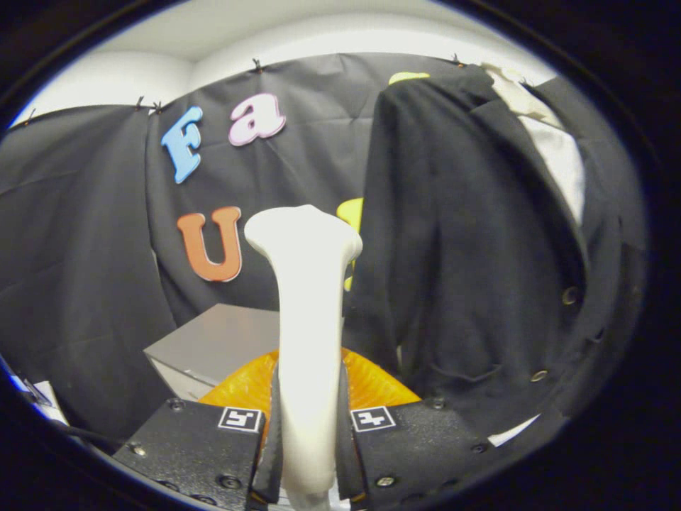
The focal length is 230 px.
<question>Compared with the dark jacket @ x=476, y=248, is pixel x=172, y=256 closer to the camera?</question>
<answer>No.</answer>
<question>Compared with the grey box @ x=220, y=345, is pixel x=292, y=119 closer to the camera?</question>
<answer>No.</answer>
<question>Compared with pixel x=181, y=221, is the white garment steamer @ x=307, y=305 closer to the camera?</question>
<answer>Yes.</answer>
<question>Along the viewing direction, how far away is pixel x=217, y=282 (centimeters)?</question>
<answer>73.9</answer>
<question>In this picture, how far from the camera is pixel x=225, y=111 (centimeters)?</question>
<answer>56.9</answer>
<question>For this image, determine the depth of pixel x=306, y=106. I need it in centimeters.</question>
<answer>55.5</answer>
